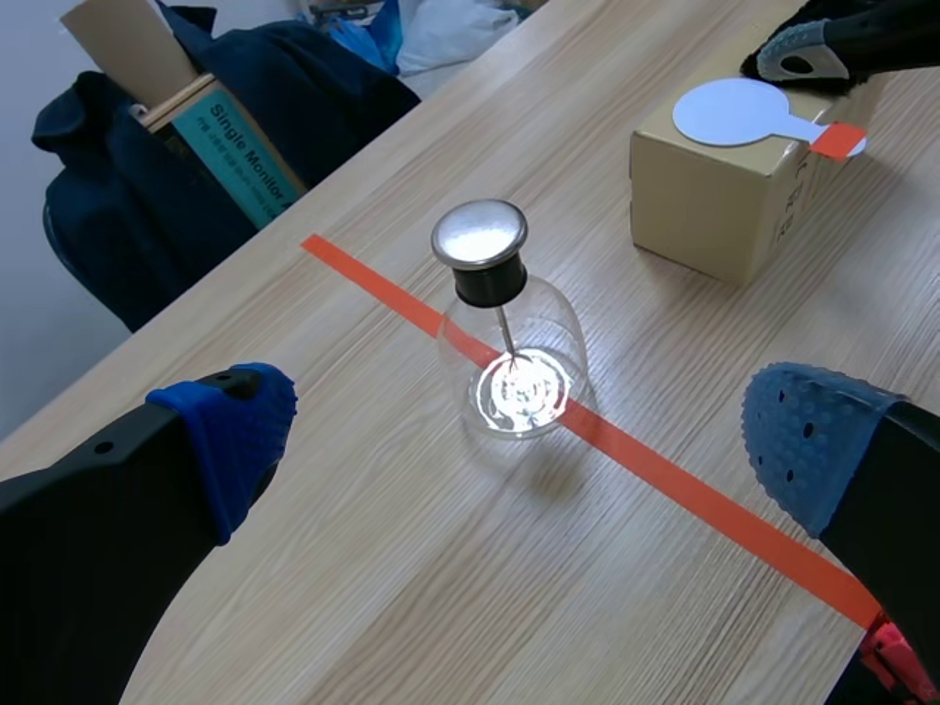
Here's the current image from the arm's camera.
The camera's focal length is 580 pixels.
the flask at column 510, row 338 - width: 82 mm
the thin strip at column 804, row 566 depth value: 308 mm
